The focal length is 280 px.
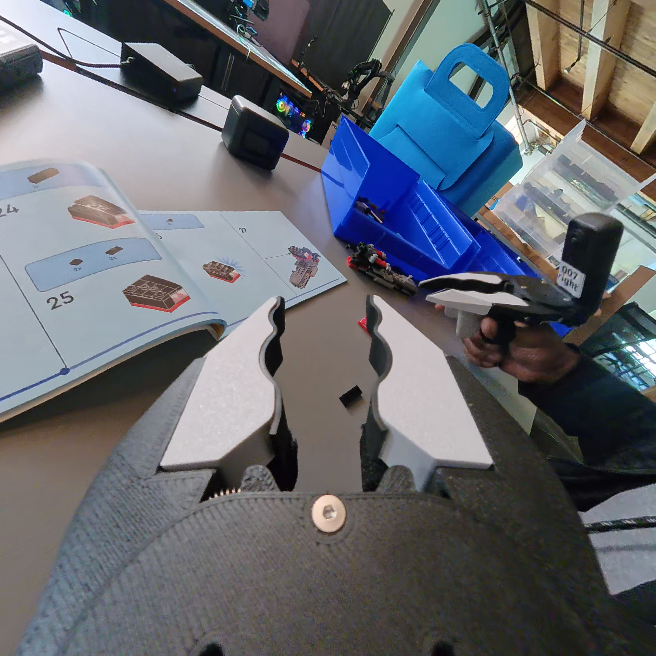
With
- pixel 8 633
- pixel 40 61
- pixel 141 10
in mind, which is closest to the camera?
pixel 8 633

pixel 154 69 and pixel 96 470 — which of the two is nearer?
pixel 96 470

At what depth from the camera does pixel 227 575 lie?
4.3 cm

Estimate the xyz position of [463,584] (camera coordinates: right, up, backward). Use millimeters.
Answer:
(21, -39, -42)

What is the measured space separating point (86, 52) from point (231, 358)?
19.19 inches

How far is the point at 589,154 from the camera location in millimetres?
1370

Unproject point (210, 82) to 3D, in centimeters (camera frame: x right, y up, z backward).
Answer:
(-105.5, 221.7, -248.2)

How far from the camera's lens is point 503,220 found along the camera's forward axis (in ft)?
5.225

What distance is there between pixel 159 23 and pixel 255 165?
2542 mm

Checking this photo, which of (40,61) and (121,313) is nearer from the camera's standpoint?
(121,313)

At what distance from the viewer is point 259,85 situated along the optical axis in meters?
3.377

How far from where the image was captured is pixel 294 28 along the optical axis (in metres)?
3.143

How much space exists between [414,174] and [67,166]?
0.612 metres

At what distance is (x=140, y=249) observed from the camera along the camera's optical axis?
0.153 meters

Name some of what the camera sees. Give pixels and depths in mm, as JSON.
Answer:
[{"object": "dark grey table", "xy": [106, 142], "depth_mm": 248}]

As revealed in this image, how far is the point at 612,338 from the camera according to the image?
180.9cm

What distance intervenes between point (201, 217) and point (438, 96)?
0.664 metres

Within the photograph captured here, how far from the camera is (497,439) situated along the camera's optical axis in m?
0.067
